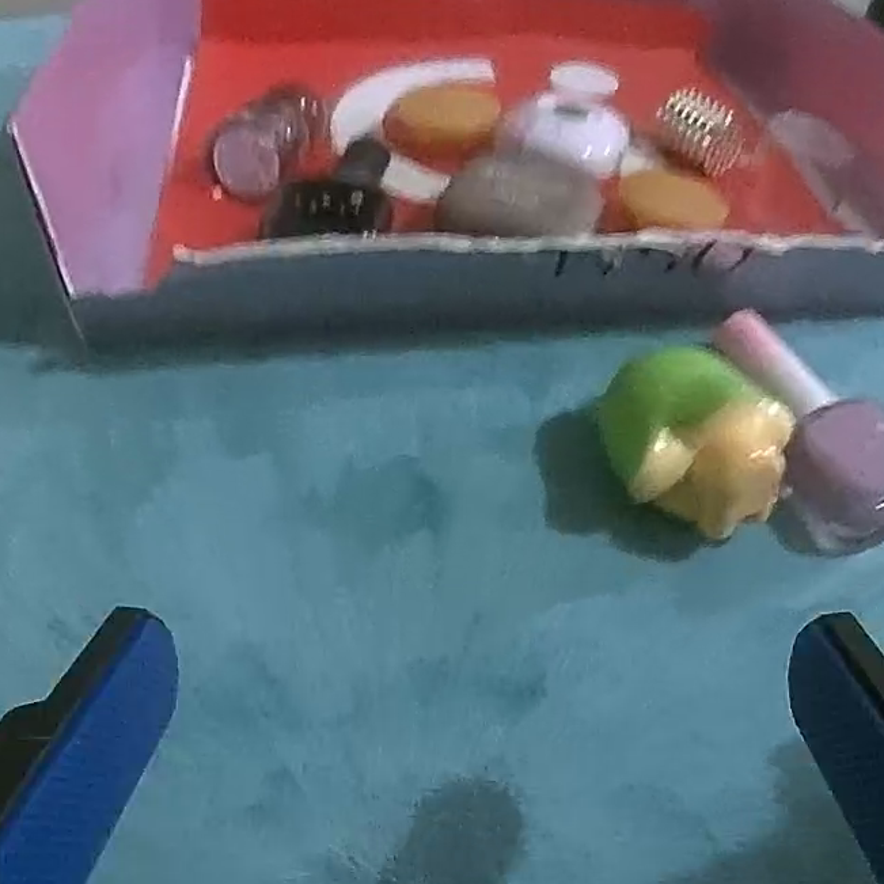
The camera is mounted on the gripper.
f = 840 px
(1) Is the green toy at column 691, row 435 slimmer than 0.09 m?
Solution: yes
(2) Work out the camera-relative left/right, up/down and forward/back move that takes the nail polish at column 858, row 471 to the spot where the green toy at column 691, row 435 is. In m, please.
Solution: left by 0.05 m / up by 0.01 m / back by 0.01 m
